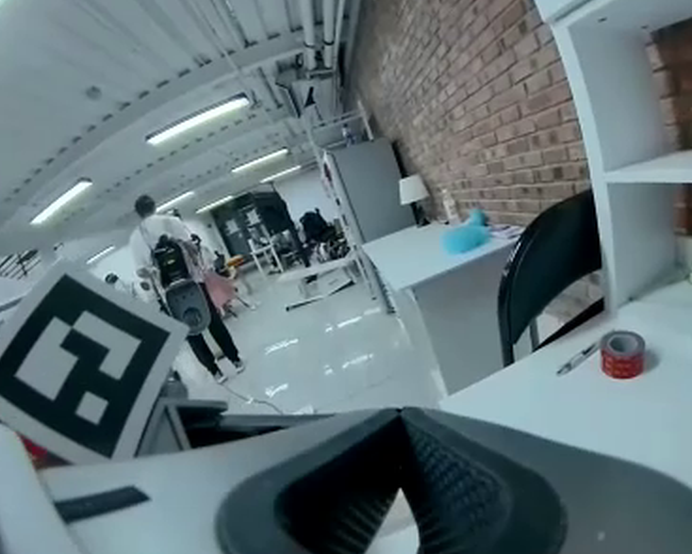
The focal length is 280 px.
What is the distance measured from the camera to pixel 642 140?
0.934 feet

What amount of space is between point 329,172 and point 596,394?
96.95 inches

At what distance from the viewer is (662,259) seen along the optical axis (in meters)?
0.340

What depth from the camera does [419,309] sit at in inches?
40.22

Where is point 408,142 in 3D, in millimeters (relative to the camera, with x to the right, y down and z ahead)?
(435, -1010, 1955)

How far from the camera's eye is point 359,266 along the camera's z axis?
3144 millimetres

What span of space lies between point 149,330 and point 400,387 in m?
1.653

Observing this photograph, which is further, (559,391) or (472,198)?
(472,198)

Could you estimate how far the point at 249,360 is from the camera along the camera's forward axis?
2.822 metres

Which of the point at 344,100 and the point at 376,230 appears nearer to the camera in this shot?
the point at 376,230

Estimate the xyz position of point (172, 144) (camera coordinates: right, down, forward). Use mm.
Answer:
(-2523, -1832, 3664)

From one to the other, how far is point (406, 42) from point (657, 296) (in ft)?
5.593

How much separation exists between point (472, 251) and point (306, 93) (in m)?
3.193

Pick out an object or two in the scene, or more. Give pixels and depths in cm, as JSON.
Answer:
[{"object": "pen", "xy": [581, 357], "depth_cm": 32.6}, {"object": "tape roll", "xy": [619, 353], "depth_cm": 26.0}]

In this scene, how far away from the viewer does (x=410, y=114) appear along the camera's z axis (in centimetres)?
169.7

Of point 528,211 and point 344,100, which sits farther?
point 344,100

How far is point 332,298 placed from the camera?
11.745ft

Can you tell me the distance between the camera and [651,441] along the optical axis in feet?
0.568
